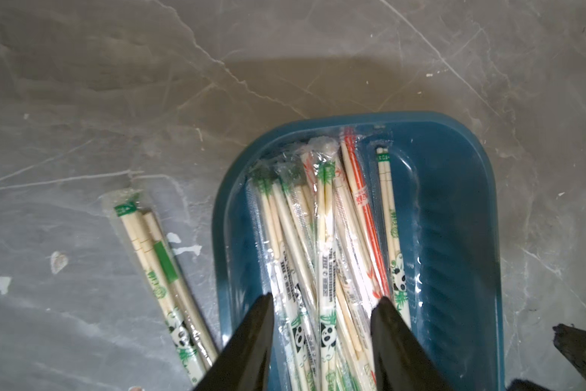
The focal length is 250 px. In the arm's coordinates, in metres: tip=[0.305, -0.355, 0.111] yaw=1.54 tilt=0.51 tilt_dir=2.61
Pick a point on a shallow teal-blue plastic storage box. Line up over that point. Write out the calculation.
Shallow teal-blue plastic storage box: at (433, 243)
Going straight down, the gripper lands at: (289, 249)
Offset right in the picture ≈ 0.117 m
Offset up in the picture ≈ -0.009 m (measured parallel to the ground, though from here the point appears above the landing spot)
Picture right, in the arm's axes = (cos(yaw), sin(yaw)) = (cos(1.54), sin(1.54)) = (0.031, 1.000)
Picture up, in the arm's axes = (-sin(yaw), cos(yaw)) = (-1.000, 0.031)
Move = offset right × picture right + offset up × picture up = 0.117 × (0.031, 1.000) + (-0.009) × (-1.000, 0.031) = (0.013, 0.117) m
Goal = tip + move = (0.305, -0.355) + (0.013, 0.117) = (0.318, -0.238) m
Length of the move = √(0.013² + 0.117²) = 0.118 m
Lined up before moving (within 0.02 m)? 0.118 ≥ 0.02, so no
